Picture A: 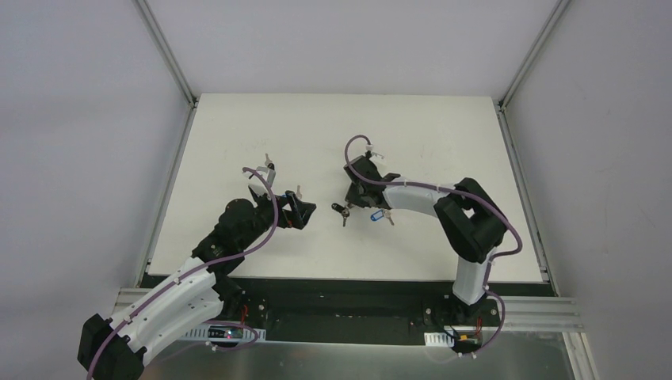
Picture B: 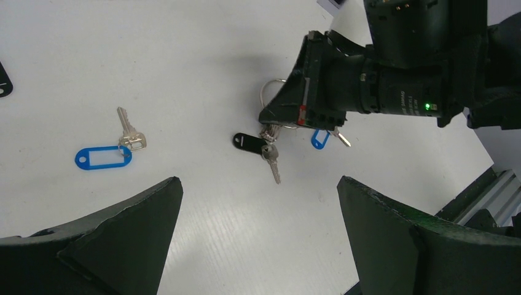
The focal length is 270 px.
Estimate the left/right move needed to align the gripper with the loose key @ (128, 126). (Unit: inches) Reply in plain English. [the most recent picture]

About 5.7 inches left.

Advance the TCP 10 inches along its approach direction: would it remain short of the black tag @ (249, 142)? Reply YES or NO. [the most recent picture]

NO

